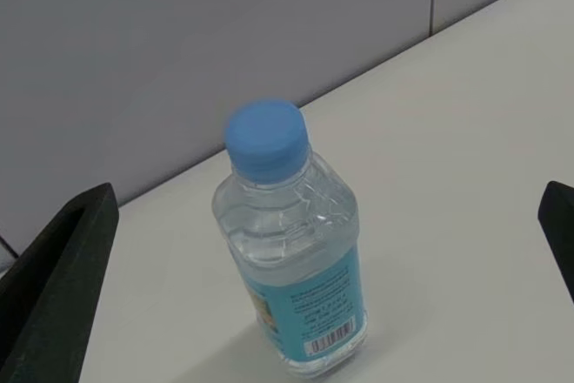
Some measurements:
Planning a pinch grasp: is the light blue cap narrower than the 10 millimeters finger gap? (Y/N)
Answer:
N.
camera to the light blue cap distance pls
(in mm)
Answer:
218 millimeters.
